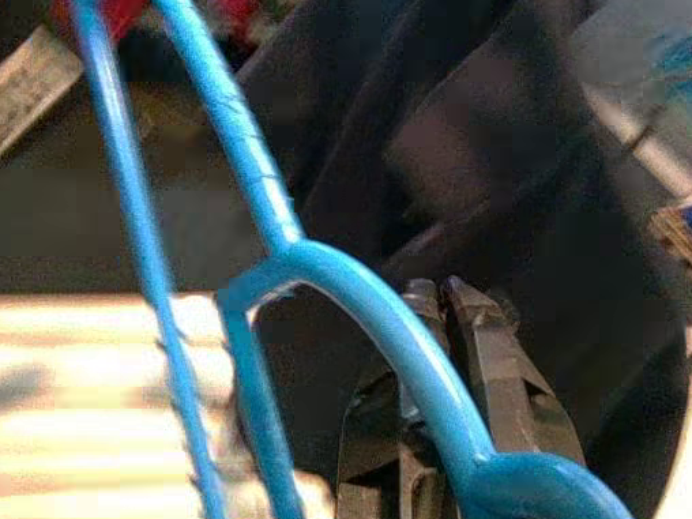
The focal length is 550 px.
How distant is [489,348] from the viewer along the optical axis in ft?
0.263

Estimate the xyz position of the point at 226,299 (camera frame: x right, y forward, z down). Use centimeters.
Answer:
(-2.1, 10.0, 0.7)

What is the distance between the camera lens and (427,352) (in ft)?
0.217

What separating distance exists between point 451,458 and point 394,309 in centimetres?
1.8

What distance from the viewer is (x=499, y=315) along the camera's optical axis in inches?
3.52

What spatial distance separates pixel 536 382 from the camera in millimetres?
77

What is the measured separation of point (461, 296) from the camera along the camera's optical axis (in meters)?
0.094

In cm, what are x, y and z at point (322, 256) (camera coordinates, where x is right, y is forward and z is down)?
(-0.3, 8.1, -0.1)

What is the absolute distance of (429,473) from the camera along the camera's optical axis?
0.226ft

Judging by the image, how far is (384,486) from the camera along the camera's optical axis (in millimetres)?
70

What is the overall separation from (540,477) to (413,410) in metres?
0.018

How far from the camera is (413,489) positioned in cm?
6.8

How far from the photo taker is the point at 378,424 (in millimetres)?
79

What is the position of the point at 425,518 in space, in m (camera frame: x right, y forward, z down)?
(0.010, 0.068, 0.031)

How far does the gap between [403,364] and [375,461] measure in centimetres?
1.6

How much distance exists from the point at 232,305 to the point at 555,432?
5.7cm
